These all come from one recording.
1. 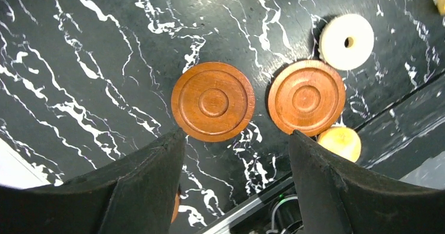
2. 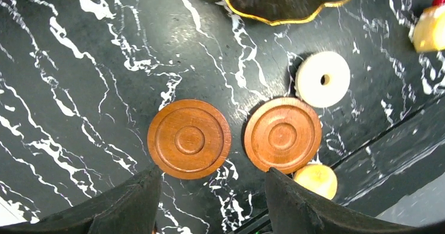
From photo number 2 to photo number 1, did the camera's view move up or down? down
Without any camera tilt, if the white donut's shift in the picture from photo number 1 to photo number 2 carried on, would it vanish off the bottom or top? bottom
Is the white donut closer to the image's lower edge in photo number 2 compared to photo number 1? yes
